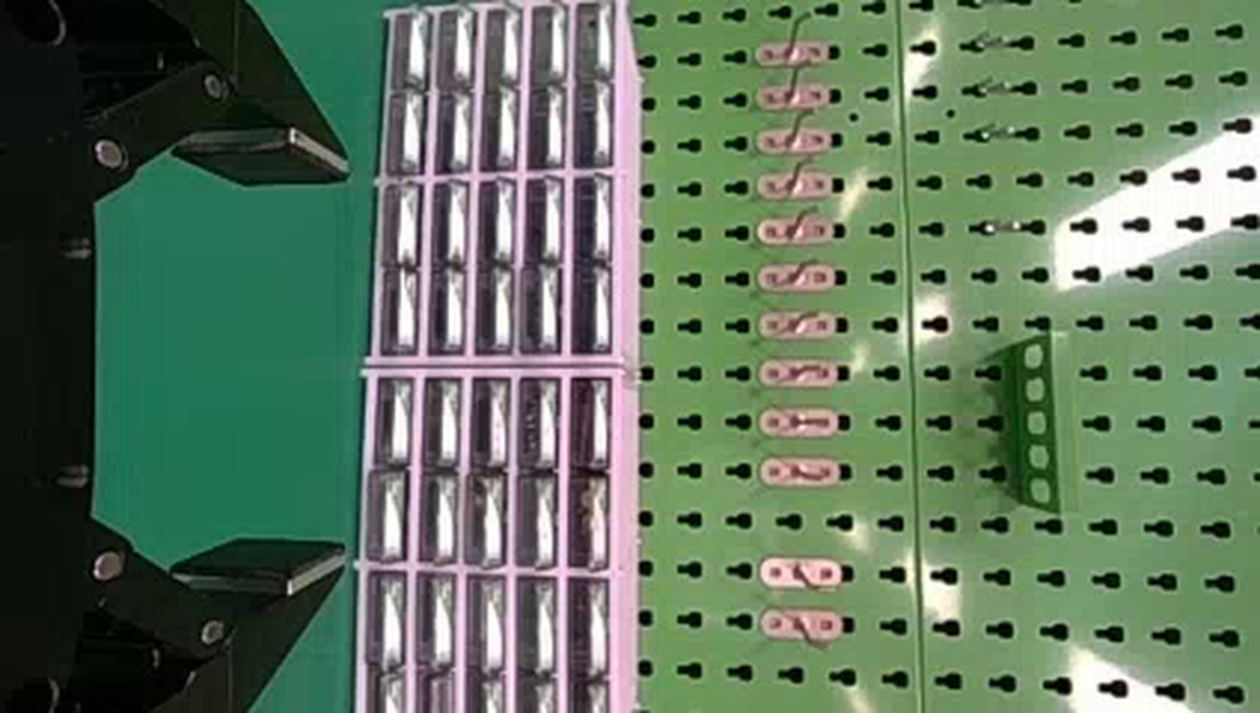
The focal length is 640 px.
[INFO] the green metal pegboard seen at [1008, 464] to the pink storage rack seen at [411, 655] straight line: 57.5 centimetres
